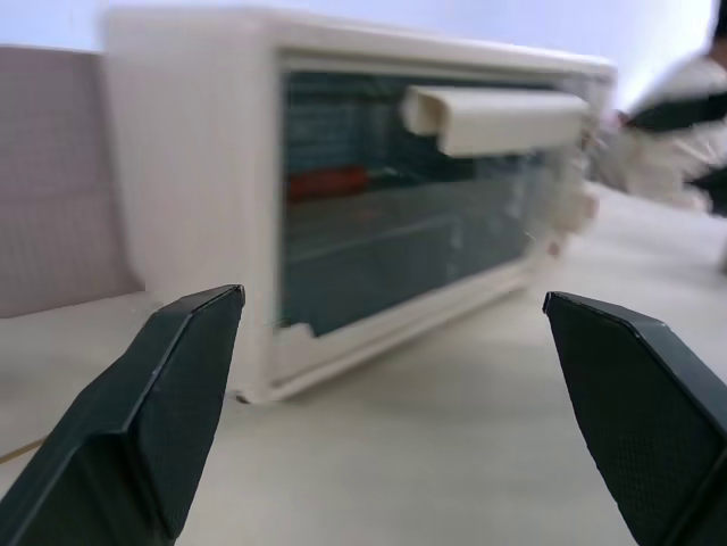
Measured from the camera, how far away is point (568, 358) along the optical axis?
0.304 ft

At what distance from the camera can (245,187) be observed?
0.634 ft

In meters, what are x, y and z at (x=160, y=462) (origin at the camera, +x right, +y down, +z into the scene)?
(-0.029, 0.027, 0.063)

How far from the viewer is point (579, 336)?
89 millimetres

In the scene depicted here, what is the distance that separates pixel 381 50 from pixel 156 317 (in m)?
0.169

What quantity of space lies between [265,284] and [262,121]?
75 mm

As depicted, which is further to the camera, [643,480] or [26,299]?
[26,299]

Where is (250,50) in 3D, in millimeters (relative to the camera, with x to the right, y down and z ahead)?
(-42, -85, 168)

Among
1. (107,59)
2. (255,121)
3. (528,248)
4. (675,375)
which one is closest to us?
(675,375)

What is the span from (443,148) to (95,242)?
0.279 m

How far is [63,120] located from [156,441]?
0.325 meters

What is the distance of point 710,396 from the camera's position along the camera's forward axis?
2.39 inches

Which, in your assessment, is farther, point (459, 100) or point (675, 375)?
point (459, 100)

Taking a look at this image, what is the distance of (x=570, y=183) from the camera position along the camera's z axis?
1.232ft

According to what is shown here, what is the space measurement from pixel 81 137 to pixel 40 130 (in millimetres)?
24

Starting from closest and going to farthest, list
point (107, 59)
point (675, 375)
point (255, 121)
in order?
point (675, 375) → point (255, 121) → point (107, 59)

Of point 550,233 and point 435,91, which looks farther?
point 550,233

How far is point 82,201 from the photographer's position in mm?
329

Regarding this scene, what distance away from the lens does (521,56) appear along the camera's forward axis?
0.259 m

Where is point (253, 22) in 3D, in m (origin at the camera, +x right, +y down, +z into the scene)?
(-0.040, -0.094, 0.164)

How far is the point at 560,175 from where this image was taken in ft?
1.213

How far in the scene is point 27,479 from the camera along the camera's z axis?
5.2cm

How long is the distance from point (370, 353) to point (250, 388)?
88mm
